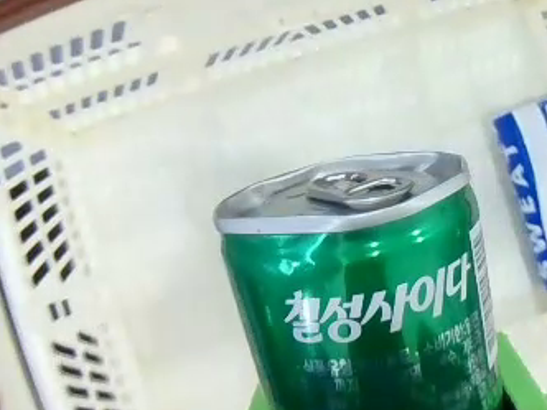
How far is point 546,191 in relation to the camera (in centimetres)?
36.6

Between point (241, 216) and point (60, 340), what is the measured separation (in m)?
0.25

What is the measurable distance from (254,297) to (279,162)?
0.31 metres

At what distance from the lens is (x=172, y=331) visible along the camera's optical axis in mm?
409

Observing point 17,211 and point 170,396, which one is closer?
point 17,211

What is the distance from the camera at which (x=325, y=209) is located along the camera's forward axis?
0.315 ft

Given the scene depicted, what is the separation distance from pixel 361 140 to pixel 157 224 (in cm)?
15.4

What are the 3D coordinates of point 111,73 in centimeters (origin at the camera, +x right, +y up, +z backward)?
(-9.4, 7.4, -33.0)

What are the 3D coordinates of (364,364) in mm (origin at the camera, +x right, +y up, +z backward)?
(15, -27, -96)

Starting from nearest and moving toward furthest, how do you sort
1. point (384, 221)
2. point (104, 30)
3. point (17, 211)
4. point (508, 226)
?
point (384, 221) → point (104, 30) → point (17, 211) → point (508, 226)

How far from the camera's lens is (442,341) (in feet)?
0.32

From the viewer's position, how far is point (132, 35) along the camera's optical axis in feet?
0.95

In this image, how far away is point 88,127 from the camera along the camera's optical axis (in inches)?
16.08

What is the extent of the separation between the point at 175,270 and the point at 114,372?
8.3 centimetres

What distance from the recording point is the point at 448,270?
3.77 inches

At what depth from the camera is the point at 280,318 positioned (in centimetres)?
10.1

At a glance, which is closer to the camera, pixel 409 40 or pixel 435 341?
pixel 435 341

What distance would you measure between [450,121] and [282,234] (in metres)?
0.34

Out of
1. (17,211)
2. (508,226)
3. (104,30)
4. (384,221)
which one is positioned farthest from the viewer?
(508,226)

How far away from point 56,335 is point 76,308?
0.04 m

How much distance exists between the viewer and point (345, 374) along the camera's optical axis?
0.322ft

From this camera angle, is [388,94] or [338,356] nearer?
[338,356]

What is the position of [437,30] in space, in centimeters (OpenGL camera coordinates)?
(11.9, 12.9, -41.4)
